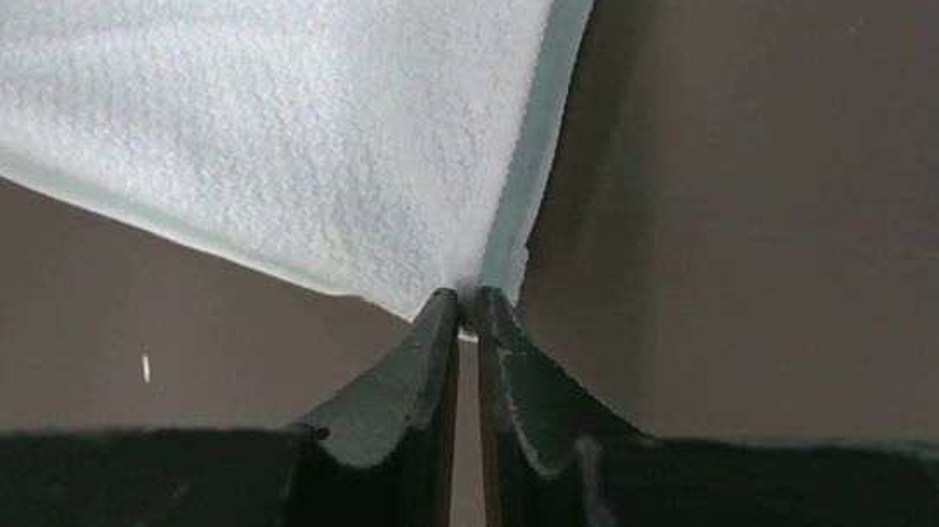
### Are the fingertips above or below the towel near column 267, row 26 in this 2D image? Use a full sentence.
In the 2D image, the fingertips are below the towel near column 267, row 26.

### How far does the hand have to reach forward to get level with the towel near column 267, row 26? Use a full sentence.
For the fingertips to be even with the towel, the arm must advance 6.3 centimetres.

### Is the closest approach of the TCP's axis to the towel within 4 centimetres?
no

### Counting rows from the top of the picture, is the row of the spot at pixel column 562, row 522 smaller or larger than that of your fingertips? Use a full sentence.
The row number is larger for the spot at pixel column 562, row 522.

